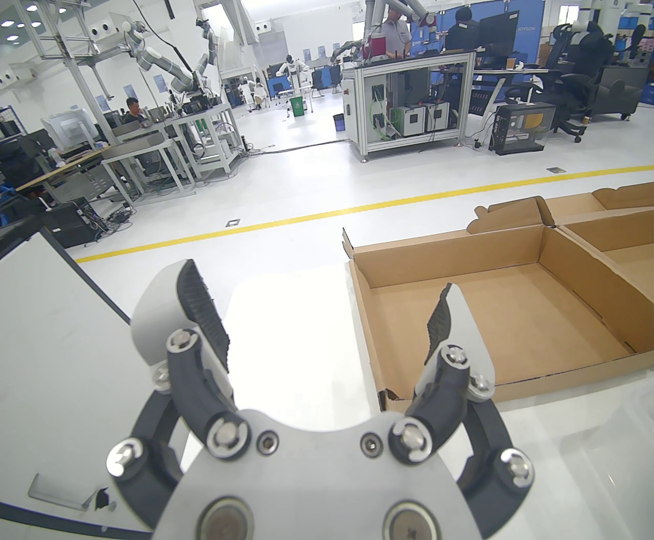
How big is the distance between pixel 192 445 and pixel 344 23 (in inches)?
300.02

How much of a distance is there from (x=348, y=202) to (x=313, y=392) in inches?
80.56

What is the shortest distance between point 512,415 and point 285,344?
0.935 feet

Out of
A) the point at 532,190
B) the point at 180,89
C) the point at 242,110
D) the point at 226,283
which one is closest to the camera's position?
the point at 226,283

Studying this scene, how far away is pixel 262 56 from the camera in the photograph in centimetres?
566.6

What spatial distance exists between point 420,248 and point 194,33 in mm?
7268

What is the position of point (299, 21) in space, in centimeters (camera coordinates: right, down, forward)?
(-41.9, -563.1, 515.6)

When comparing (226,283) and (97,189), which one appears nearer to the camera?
(226,283)

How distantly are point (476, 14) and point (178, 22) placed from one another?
18.755 feet

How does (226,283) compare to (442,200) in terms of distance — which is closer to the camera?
(226,283)

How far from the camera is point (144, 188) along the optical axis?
3.562 metres

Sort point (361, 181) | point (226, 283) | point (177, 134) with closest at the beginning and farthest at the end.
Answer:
point (226, 283) < point (361, 181) < point (177, 134)

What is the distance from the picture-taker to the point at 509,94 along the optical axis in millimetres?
2481

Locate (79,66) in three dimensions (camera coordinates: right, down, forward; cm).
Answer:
(-338.7, -291.9, 305.0)

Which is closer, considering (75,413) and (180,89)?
(75,413)

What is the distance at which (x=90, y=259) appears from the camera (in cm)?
224.5

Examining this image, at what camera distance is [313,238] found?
6.093 ft

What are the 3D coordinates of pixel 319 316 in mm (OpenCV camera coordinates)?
(3, 72, 396)

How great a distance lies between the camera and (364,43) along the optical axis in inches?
100.25

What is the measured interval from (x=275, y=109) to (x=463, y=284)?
7.788m

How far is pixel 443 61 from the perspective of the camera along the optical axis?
2.325m

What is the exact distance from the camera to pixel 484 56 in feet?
7.562

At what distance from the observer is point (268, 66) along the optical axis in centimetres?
580.9
